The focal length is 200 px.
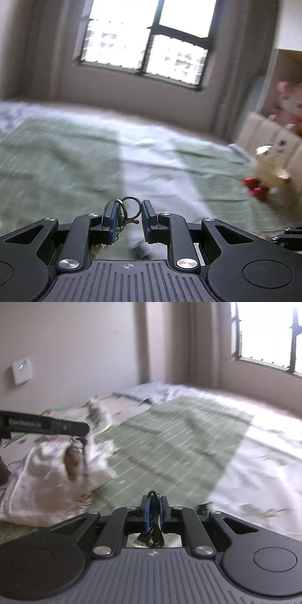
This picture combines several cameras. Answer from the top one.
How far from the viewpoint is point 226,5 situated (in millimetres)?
1662

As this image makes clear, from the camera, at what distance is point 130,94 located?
6.614 ft

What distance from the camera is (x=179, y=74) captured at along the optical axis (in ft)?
6.722

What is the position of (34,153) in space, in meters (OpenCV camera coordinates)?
(-0.449, 0.007, 0.680)

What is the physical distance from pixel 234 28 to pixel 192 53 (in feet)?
1.944

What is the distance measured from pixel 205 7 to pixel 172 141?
68.35 inches

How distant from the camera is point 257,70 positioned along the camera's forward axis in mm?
1817

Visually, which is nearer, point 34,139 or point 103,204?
point 103,204

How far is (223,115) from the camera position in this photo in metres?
2.081

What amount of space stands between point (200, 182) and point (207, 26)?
6.154ft

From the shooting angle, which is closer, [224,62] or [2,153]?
[2,153]

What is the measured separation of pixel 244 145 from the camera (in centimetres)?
132.7

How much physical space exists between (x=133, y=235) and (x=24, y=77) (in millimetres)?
1935

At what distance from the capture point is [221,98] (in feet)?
6.891

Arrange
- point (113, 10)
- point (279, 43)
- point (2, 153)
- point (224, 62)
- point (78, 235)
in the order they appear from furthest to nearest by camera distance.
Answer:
point (224, 62), point (113, 10), point (279, 43), point (2, 153), point (78, 235)

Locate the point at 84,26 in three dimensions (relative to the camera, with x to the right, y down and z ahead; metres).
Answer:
(-0.629, -1.288, 1.676)

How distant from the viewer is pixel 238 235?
0.260 feet

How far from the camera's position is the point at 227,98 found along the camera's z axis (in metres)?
2.011

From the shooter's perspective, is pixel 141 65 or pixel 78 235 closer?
pixel 78 235

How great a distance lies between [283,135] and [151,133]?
81.4cm

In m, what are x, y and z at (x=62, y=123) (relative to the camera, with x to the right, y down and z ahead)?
(-0.474, -0.150, 0.997)

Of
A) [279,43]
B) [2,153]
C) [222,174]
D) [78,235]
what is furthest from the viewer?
[279,43]

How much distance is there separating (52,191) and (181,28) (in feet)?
6.707
